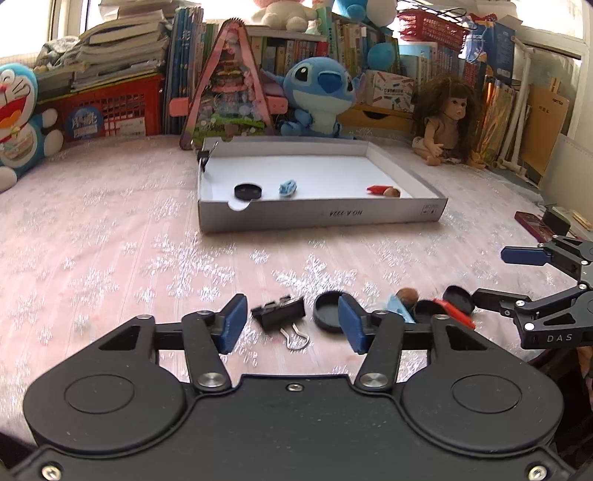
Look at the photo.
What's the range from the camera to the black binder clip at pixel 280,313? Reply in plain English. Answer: About 18.1 cm.
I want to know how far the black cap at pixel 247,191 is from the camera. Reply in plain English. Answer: Roughly 32.8 cm.
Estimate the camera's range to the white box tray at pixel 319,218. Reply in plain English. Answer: That's 28.2 cm.
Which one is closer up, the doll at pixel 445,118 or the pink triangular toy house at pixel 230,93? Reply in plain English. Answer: That's the pink triangular toy house.
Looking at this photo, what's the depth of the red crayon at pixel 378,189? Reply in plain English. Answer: The red crayon at pixel 378,189 sits about 37.2 cm away.
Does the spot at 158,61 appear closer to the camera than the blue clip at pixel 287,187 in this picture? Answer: no
